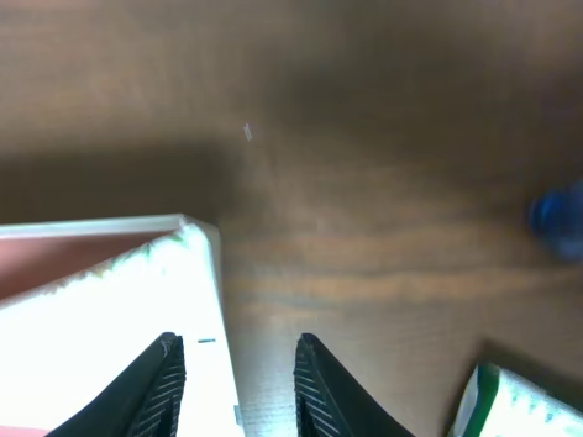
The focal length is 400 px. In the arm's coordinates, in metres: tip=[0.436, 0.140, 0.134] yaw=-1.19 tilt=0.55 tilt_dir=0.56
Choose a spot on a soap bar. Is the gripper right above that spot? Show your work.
Soap bar: at (511, 414)
Spot straight below the gripper: (261, 305)
Error right in the image ~ 0.124 m
Error up in the image ~ -0.049 m
Image right, in the arm's axes = (cos(yaw), sin(yaw)) = (cos(-1.19), sin(-1.19)) = (0.372, -0.928)
Image up, in the arm's axes = (-sin(yaw), cos(yaw)) = (0.928, 0.372)
Move = error right * image right + error up * image up = 0.124 * (0.372, -0.928) + (-0.049) * (0.928, 0.372) = (0.001, -0.133) m
Goal = tip + move = (0.436, 0.140) + (0.001, -0.133) = (0.437, 0.007) m
Length of the move = sqrt(0.001**2 + (-0.133)**2) = 0.133 m
Lined up (within 0.02 m)? 0.133 >= 0.02, so no
